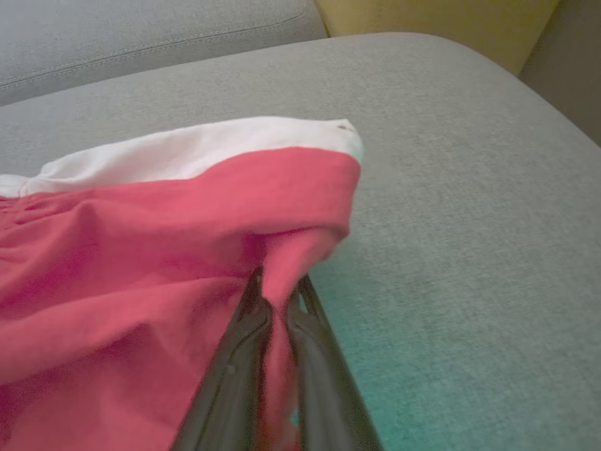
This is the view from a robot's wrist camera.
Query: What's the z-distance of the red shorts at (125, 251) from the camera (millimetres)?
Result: approximately 107 millimetres
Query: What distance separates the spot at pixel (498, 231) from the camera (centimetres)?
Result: approximately 17.3 centimetres
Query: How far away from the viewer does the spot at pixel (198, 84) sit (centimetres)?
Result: approximately 26.4 centimetres
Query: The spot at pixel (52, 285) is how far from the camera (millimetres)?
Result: approximately 103 millimetres
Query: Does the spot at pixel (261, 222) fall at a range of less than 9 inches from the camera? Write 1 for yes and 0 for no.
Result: 1
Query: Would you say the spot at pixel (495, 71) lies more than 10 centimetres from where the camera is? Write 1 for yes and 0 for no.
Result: 1
